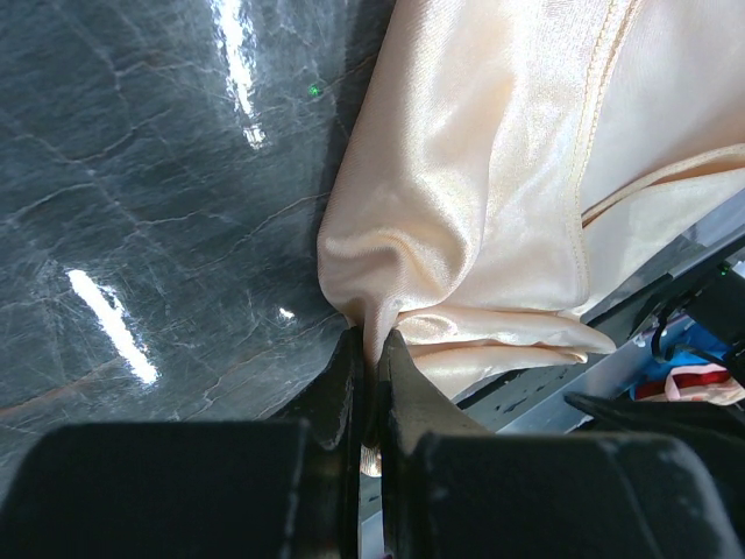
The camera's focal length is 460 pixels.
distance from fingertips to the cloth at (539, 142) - 3.2 inches
